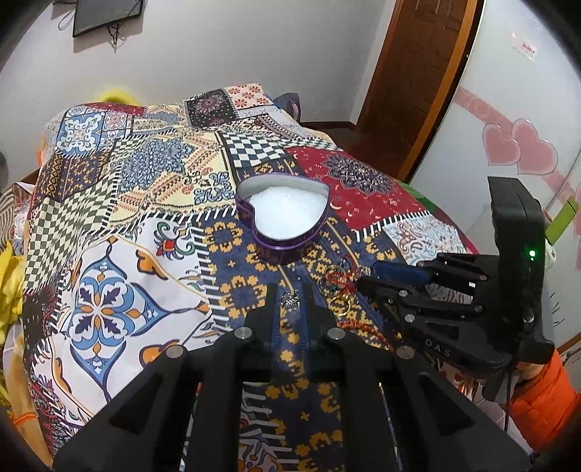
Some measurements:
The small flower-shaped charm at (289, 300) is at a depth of 18.3 centimeters.
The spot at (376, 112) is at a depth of 173.1 centimeters.
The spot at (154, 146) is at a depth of 28.8 centimeters.
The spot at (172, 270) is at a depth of 17.9 centimeters.
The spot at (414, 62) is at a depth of 118.5 centimeters.
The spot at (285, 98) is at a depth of 127.8 centimeters.
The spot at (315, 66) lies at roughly 136.0 centimeters from the camera.
